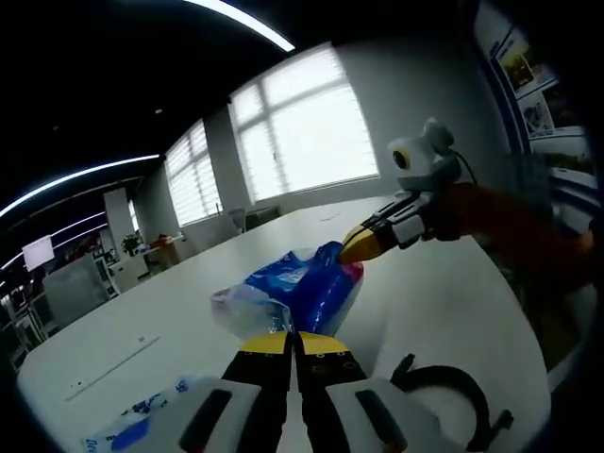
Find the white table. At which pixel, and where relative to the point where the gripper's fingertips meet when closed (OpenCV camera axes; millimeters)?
(444, 293), offset (217, 29, 110)

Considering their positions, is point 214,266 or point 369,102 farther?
point 369,102

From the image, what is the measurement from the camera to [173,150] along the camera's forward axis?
11.211 ft

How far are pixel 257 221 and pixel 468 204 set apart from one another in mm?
2114

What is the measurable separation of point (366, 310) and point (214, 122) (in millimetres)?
3367

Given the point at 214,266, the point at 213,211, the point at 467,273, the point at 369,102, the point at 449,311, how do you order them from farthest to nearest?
1. the point at 213,211
2. the point at 369,102
3. the point at 214,266
4. the point at 467,273
5. the point at 449,311

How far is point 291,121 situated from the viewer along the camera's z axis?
2147 mm

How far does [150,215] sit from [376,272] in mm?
6247

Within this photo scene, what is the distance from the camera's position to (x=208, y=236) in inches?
52.50

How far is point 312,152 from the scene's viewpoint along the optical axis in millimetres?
2181

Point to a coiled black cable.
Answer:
[444,377]

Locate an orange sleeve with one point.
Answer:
(510,223)

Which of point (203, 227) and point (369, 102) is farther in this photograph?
point (369, 102)

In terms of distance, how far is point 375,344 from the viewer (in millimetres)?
196

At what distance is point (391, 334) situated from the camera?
0.20 m

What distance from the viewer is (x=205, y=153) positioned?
9.761 ft

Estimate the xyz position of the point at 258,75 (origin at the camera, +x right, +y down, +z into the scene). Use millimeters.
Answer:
(-590, -2300, 2064)

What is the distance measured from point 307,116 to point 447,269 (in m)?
2.32

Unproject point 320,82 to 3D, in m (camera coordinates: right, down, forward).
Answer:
(0.237, -1.838, 1.800)

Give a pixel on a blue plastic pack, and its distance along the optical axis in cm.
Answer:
(302, 287), 15.5 cm

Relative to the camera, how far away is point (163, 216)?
423.7 centimetres
